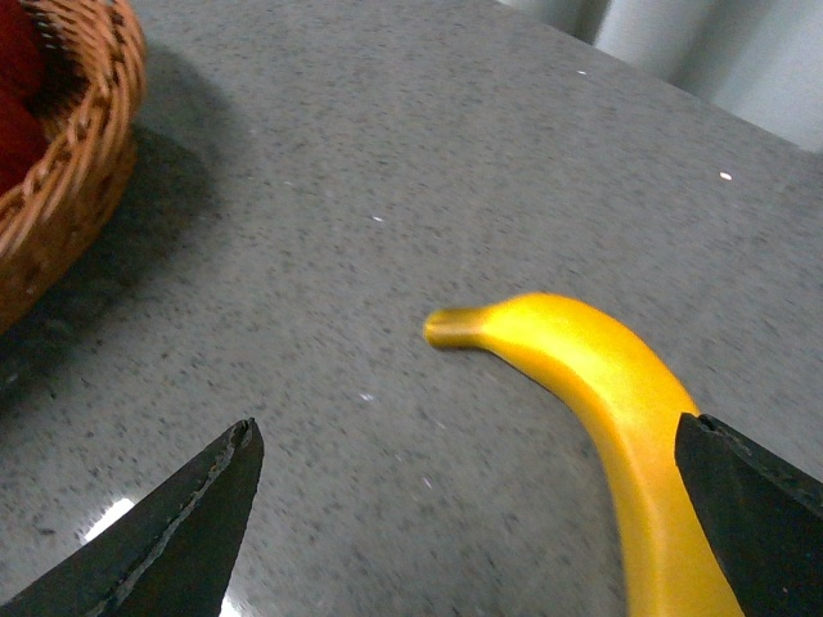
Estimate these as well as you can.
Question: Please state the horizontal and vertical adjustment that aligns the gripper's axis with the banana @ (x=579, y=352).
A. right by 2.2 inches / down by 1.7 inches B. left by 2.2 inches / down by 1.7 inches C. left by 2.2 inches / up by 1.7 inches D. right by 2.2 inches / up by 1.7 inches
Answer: A

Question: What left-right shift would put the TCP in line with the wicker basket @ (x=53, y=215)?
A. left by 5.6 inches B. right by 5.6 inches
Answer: A

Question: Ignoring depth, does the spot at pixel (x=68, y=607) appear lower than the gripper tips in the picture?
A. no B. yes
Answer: B

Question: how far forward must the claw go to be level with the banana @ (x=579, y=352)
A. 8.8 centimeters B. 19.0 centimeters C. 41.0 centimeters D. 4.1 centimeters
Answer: A

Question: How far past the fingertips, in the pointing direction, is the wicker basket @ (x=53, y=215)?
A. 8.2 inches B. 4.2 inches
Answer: B

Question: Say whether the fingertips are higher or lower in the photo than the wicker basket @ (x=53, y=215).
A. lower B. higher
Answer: A

